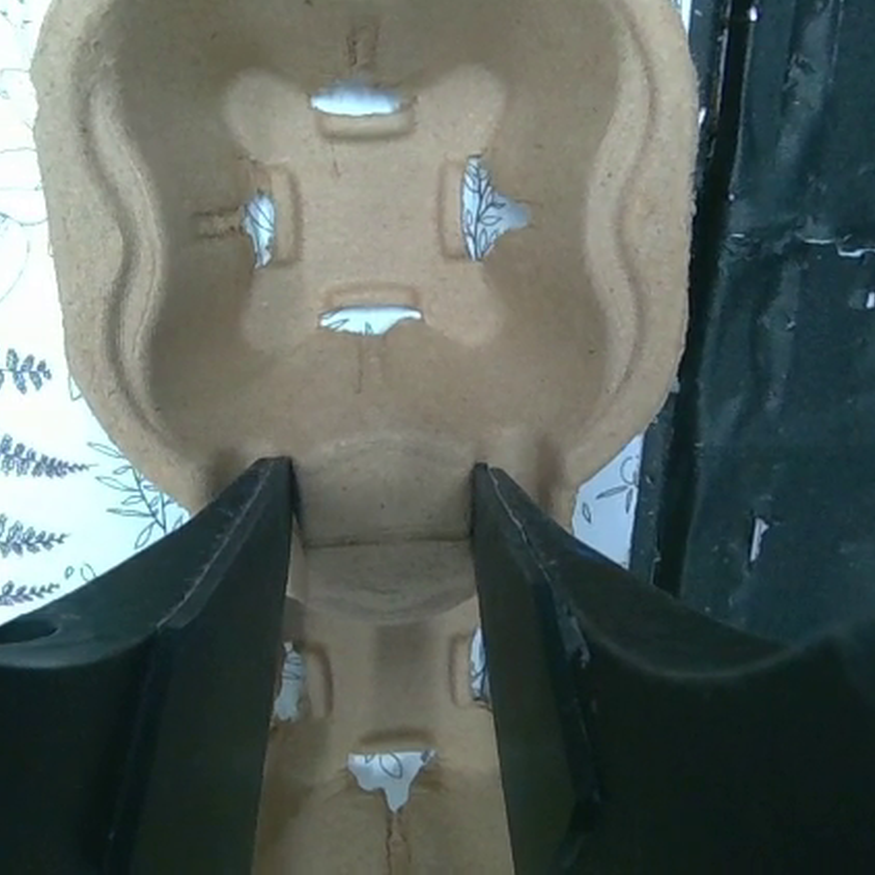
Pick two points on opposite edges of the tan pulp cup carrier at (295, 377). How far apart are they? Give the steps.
Actual size ≈ 10.2 cm
Endpoints: (75, 377), (670, 377)
Size in pixels = 670 - 75 = 595 px
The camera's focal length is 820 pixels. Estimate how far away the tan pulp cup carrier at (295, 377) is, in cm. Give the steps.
Depth = focal length × actual size / size in pixels = 820 × 10.2 / 595 = 14.1 cm
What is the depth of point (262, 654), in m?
0.115
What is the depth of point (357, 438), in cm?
14.6
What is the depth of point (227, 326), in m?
0.164
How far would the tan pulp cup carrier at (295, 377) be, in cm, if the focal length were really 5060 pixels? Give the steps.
Depth = focal length × actual size / size in pixels = 5060 × 10.2 / 595 = 86.7 cm
